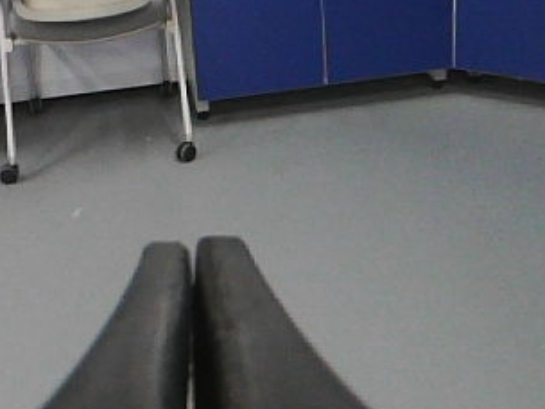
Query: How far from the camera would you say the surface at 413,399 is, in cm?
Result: Approximately 153.9cm.
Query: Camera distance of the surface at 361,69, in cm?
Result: Roughly 261.7cm.
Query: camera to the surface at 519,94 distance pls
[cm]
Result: Roughly 261.5cm.
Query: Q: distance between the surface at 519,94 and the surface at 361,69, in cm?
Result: 44.9cm
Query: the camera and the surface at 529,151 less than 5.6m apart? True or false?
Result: true
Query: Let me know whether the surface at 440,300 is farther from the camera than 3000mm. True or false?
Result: false
